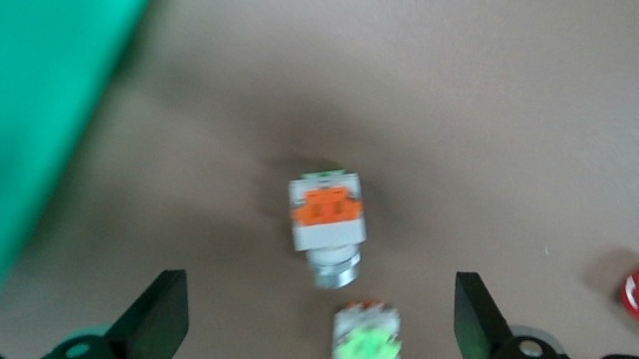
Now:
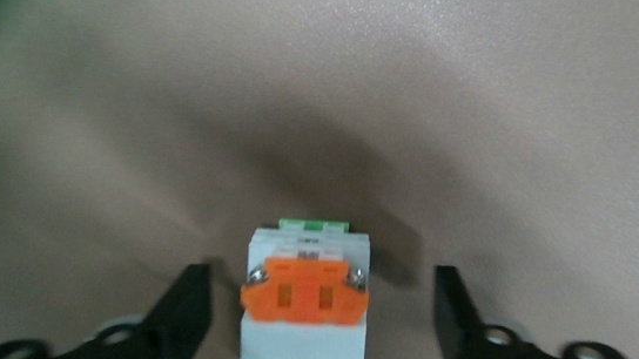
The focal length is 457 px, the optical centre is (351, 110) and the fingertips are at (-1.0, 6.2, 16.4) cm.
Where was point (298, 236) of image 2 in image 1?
[316, 180]
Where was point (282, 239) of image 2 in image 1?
[307, 183]
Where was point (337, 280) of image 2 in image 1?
[342, 197]
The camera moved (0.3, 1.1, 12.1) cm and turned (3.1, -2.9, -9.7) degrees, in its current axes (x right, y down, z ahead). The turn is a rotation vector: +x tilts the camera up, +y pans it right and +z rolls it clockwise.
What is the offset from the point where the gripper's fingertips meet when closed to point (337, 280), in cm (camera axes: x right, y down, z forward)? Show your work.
Same point in image 1: (342, 197)
Lens distortion: small
With the camera's turn undone = (342, 197) rotated by (-3.1, 2.9, 9.7) degrees = (348, 222)
Shift in y = 222 - 280 = -58 px
Pixels from centre = 222 - 110 = 112 px
Depth = (focal length * move down - pixels from centre * move ahead) / shift = (457 * 1.1 - 112 * 12.1) / (-58) = (502.7 - 1355.2) / (-58) = -852.5 / (-58) = 14.7 cm
Right of the camera = (x - centre x) * depth / focal length = (337 - 351) * 14.7 / 457 = -0.5 cm
Down from the camera = (y - centre y) * depth / focal length = (280 - 110) * 14.7 / 457 = 5.5 cm
Offset = (right, down, depth) - fingertips = (-0.5, 5.5, 14.7) - (-1.0, 6.2, 16.4) = (0.5, -0.7, -1.7) cm
Between the fingers? yes
